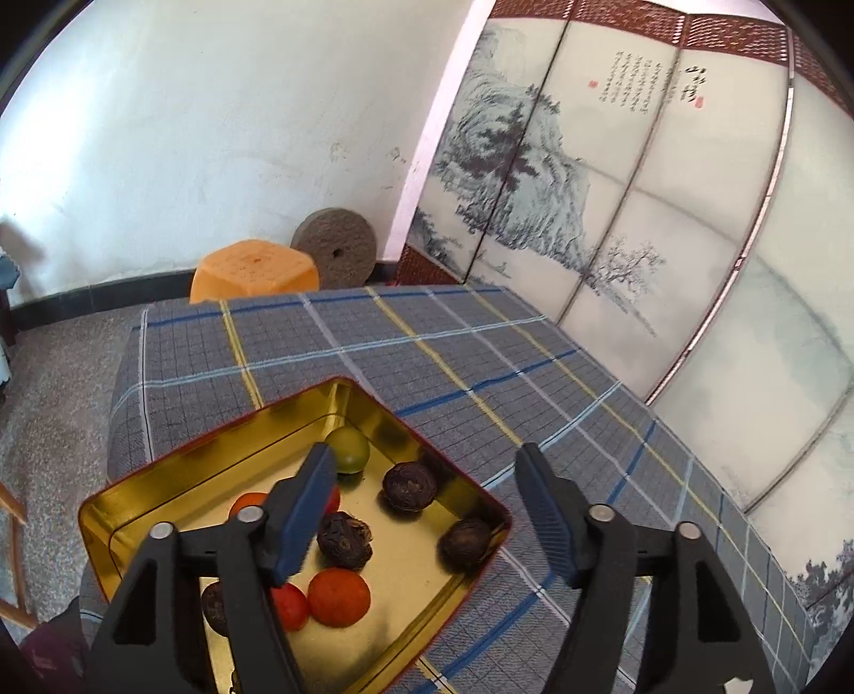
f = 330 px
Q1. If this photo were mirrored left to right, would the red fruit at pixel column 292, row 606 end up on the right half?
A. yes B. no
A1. A. yes

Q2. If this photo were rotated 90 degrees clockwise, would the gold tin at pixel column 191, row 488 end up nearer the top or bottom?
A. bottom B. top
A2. B. top

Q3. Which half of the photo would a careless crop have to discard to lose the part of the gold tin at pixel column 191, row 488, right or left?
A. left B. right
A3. A. left

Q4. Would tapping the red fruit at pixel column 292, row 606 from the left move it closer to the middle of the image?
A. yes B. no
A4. A. yes

